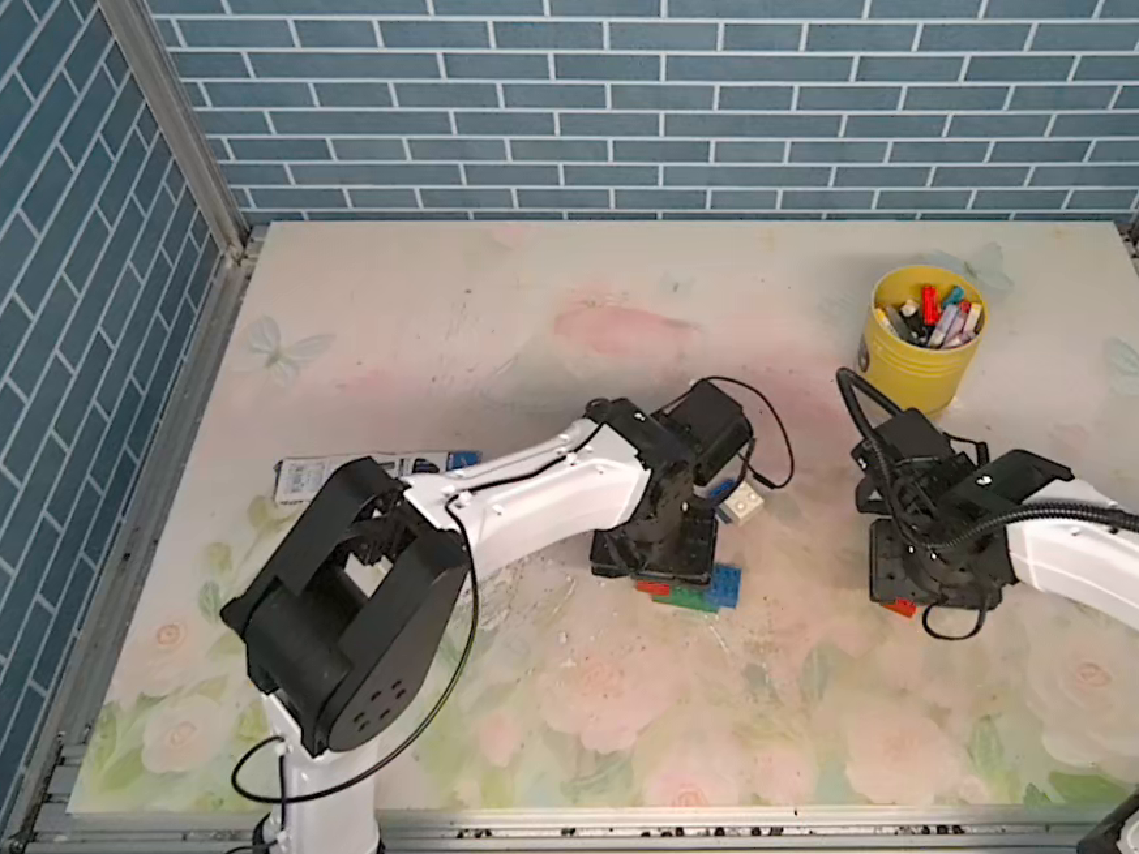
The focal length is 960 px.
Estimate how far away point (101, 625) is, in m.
0.95
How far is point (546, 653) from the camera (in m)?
0.89
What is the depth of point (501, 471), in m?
0.58
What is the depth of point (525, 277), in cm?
119.0
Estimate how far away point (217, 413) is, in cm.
106.6
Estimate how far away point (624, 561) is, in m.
0.77
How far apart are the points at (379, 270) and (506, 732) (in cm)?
58.4
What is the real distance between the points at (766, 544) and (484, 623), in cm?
28.5
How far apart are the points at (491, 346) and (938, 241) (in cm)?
58.6
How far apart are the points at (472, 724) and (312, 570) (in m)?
0.42
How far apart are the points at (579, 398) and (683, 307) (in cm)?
18.2
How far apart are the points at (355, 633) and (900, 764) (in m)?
0.55
